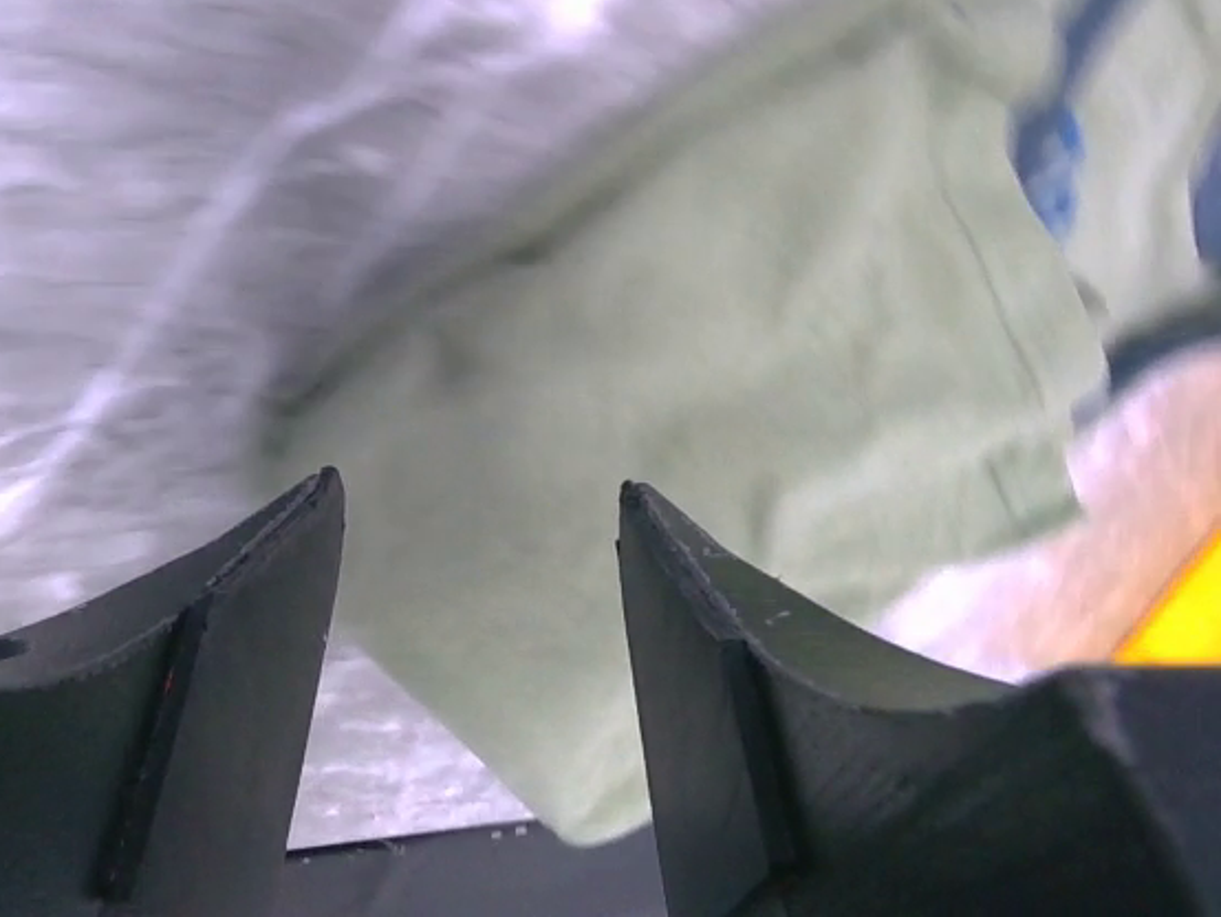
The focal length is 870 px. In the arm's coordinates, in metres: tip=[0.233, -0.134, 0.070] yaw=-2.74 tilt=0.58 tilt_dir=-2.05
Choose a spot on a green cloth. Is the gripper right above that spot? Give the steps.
Green cloth: pixel (792, 309)
Going straight down, the gripper lands at: (366, 348)
Gap right in the image ≈ 0.121 m
Gap up in the image ≈ -0.010 m (measured in the arm's xy plane; from this camera angle, the point appears above the landing spot)
Image right, in the arm's axes = (cos(yaw), sin(yaw)) = (cos(-2.74), sin(-2.74)) = (-0.920, -0.391)
Image up, in the arm's axes = (-sin(yaw), cos(yaw)) = (0.391, -0.920)
Move = gap right * image right + gap up * image up = 0.121 * (-0.920, -0.391) + (-0.010) * (0.391, -0.920) = (-0.115, -0.038) m
New position = tip + move = (0.233, -0.134) + (-0.115, -0.038) = (0.118, -0.172) m
Distance to move = sqrt((-0.115)^2 + (-0.038)^2) = 0.121 m
Lined up (within 0.02 m)? 0.121 >= 0.02, so no
